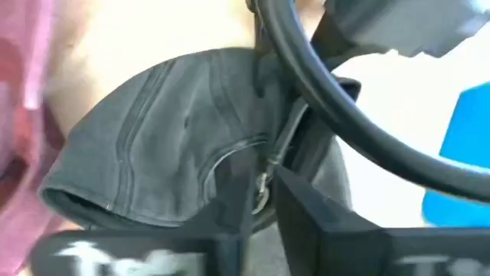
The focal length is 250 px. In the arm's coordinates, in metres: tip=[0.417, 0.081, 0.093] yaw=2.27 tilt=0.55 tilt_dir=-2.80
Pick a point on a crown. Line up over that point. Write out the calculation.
Crown: at (153, 152)
Where the gripper would land: (232, 179)
Error right in the image ≈ -0.061 m
Error up in the image ≈ 0.020 m
Image right, in the arm's axes = (cos(yaw), sin(yaw)) = (cos(2.27), sin(2.27)) = (-0.644, 0.765)
Image up, in the arm's axes = (-sin(yaw), cos(yaw)) = (-0.765, -0.644)
Move = error right × image right + error up × image up = -0.061 × (-0.644, 0.765) + 0.020 × (-0.765, -0.644) = (0.024, -0.060) m
Target = tip + move = (0.417, 0.081) + (0.024, -0.060) = (0.441, 0.021) m
Distance to move = √(0.024² + (-0.060)²) = 0.065 m
Lined up before the move (within 0.02 m)? 0.065 ≥ 0.02, so no
